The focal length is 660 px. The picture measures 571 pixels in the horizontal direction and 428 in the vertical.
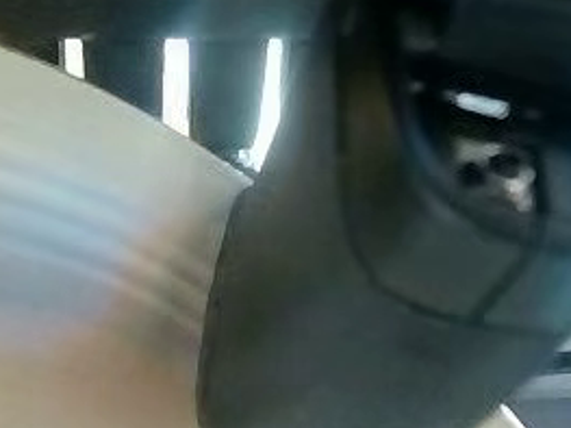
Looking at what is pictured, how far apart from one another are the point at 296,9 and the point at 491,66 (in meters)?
0.017

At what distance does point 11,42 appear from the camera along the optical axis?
0.070 m

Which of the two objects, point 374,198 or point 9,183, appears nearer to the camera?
point 374,198

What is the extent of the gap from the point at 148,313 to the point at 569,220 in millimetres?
51

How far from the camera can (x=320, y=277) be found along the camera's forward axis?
0.183 ft

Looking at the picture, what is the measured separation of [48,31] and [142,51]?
0.012m

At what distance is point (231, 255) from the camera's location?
0.221 feet

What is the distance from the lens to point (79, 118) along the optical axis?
75 mm

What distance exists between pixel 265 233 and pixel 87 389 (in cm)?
3.8

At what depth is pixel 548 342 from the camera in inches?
2.32

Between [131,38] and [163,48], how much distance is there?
0.012 metres

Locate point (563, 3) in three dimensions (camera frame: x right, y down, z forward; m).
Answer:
(0.020, -0.016, 0.053)

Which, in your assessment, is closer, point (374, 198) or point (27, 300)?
point (374, 198)

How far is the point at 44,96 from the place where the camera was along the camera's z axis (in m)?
0.073

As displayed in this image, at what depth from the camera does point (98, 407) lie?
82mm

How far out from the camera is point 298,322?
5.9 centimetres

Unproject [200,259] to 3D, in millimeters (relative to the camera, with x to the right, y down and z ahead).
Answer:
(-11, 6, 81)

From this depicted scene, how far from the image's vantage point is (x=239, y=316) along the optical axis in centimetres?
6.5

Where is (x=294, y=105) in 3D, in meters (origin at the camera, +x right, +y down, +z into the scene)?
(0.001, -0.009, 0.056)
